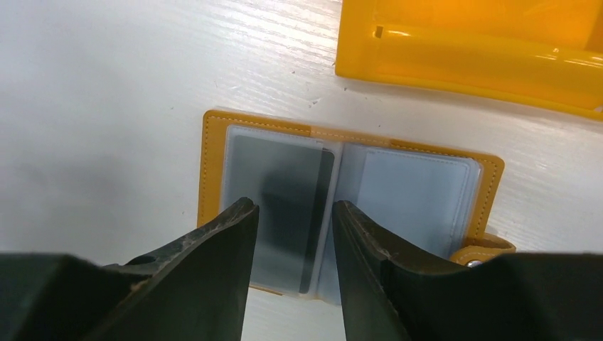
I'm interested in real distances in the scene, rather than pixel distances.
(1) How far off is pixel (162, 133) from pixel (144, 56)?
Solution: 4.3 centimetres.
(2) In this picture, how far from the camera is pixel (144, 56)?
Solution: 16.9 centimetres.
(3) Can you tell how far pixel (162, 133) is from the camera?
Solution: 17.8 centimetres.
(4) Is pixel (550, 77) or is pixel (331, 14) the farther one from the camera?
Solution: Pixel (331, 14).
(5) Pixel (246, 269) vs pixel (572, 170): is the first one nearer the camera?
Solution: Yes.
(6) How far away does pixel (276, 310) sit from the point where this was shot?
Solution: 19.7 centimetres.
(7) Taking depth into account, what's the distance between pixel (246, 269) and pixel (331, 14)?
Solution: 12.6 centimetres.
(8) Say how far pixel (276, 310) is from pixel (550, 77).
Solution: 18.5 centimetres.
